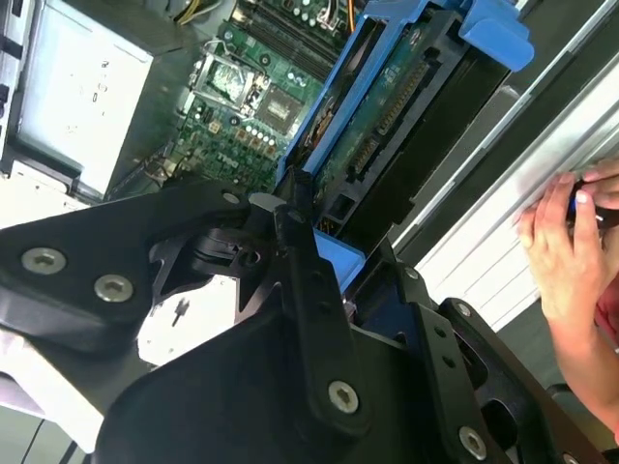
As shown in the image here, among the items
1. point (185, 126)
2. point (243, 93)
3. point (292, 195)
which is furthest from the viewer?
point (185, 126)

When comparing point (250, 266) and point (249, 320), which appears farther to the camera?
point (250, 266)

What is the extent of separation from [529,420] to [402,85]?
0.092m

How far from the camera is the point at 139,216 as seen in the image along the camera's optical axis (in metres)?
0.085

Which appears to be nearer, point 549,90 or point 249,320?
point 249,320

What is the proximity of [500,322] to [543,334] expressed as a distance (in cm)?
134.5

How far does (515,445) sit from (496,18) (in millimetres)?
103

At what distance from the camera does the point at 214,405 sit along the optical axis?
0.060 m

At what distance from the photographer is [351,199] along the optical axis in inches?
4.86

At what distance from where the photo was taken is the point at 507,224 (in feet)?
1.640

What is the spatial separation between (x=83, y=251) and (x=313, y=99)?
0.377 metres

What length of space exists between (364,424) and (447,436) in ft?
0.055

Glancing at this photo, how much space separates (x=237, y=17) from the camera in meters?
0.363

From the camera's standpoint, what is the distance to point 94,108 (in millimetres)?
293

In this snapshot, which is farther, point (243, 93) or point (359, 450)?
point (243, 93)

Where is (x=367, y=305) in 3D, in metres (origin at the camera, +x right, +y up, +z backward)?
(0.019, -0.025, -0.125)

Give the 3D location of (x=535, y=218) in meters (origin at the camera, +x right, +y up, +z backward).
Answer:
(0.280, 0.014, -0.469)

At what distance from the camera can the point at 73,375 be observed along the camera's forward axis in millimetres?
60

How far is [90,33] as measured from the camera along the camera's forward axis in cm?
26.5

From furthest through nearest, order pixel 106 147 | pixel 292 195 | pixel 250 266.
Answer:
pixel 106 147, pixel 292 195, pixel 250 266

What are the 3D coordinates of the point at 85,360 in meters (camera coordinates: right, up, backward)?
(-0.037, -0.022, -0.063)

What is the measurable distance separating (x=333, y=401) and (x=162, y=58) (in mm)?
301

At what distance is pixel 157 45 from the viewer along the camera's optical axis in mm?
290
